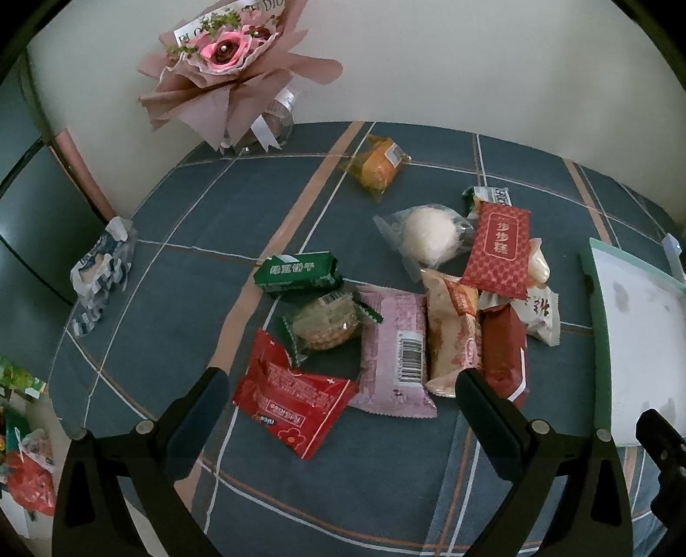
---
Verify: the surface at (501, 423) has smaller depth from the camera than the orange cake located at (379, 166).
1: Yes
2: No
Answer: 1
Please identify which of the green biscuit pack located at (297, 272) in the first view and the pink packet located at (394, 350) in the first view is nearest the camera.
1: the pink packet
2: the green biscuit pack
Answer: 1
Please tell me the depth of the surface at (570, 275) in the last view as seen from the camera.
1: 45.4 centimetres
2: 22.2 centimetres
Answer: 2
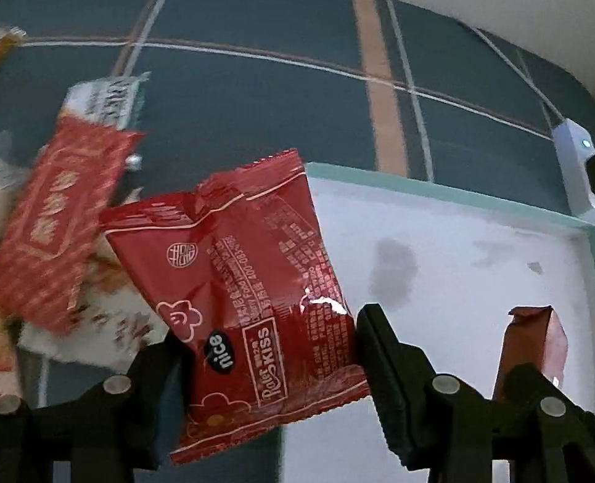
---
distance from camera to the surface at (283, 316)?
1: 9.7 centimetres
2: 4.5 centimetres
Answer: 1
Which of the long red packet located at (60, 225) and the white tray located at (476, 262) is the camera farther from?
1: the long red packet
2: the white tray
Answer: 2
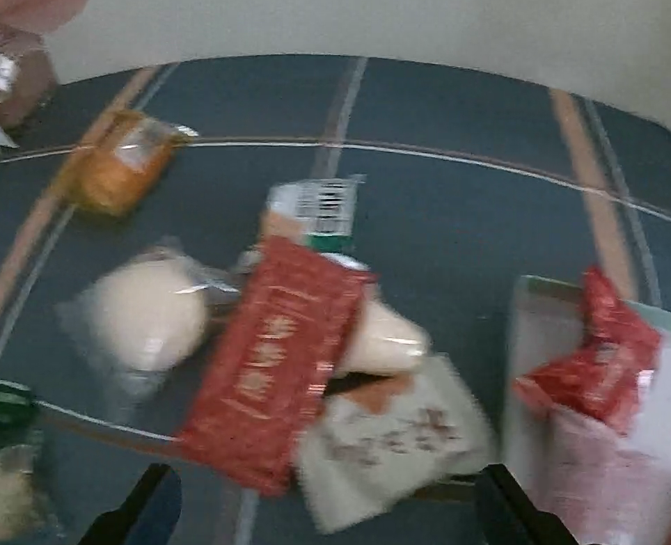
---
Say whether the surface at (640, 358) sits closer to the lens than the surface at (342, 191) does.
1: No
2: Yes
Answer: 2
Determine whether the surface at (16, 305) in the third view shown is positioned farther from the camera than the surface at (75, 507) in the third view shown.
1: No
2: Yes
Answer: 2
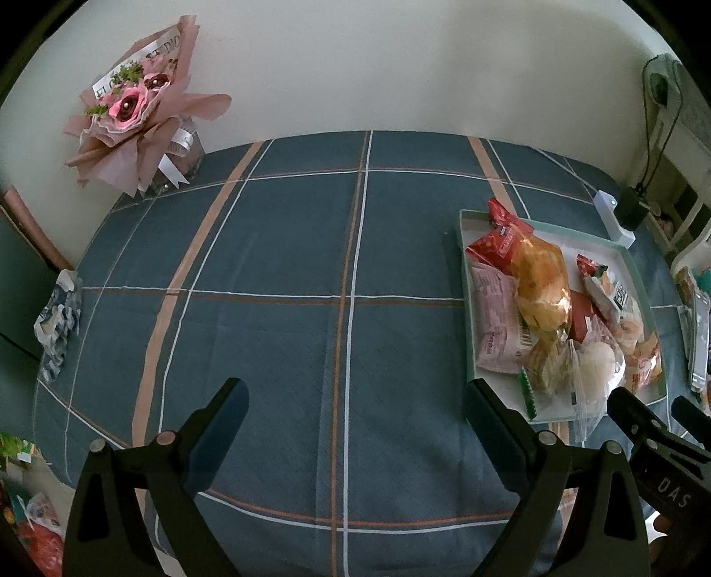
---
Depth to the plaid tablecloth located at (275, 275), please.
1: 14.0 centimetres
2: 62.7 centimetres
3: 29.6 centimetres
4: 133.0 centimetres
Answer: 3
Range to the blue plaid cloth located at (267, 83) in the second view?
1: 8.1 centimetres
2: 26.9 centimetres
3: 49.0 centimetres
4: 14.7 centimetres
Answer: 2
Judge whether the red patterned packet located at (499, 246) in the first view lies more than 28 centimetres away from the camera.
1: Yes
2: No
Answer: 2
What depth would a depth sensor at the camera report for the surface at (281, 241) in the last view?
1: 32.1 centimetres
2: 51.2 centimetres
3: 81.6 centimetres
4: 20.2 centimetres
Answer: 1
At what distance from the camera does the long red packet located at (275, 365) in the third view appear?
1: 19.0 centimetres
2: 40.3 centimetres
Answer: 1
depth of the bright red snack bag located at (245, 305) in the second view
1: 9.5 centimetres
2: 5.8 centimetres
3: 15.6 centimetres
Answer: 1
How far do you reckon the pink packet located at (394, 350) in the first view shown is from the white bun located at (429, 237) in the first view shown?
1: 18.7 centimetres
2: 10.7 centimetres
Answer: 2
